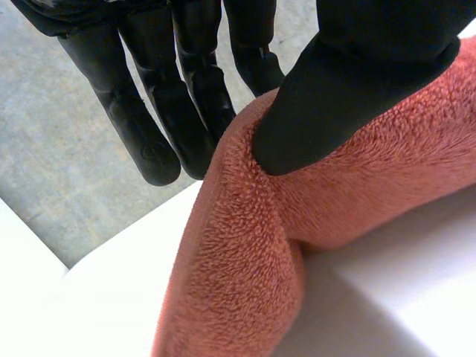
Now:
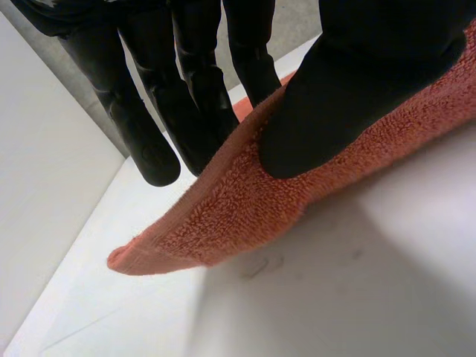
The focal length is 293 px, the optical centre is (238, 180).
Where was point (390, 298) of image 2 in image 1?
out of view
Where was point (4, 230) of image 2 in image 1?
out of view
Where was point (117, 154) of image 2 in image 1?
[59, 266]
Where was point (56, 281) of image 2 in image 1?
out of view
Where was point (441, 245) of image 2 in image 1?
out of view
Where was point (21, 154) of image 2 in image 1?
out of view
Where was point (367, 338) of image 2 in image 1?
out of view
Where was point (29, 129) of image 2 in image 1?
out of view
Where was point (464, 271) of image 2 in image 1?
out of view
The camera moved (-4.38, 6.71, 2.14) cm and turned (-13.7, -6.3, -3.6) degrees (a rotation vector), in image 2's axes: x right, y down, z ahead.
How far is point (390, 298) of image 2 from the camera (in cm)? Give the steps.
Same point in image 1: out of view, so can't triangulate
Estimated depth ≈ 12.2 cm
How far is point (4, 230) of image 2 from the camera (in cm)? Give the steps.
Same point in image 1: out of view, so can't triangulate
Estimated depth ≈ 34.5 cm
